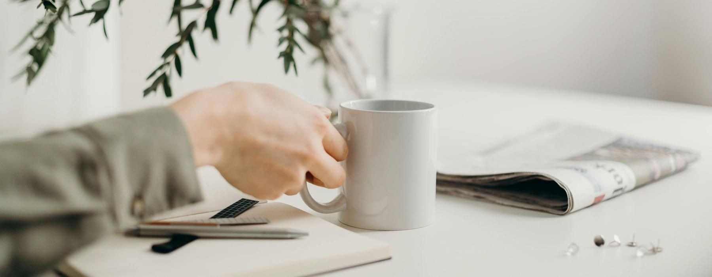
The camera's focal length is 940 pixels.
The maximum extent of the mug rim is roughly 8.3 centimeters.
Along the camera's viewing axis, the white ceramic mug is 77.5 centimeters out.
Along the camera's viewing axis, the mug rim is 82.3 centimeters out.
